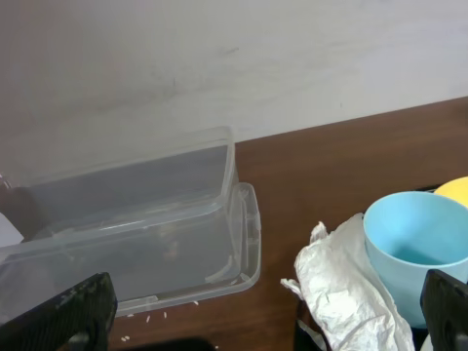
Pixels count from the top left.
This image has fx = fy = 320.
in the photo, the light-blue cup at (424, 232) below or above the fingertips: above
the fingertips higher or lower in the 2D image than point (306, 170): lower
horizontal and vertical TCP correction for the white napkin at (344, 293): right 2 inches, down 4 inches
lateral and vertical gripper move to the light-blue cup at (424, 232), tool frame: right 5 inches, down 3 inches
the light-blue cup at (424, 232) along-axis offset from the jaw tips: 6 inches
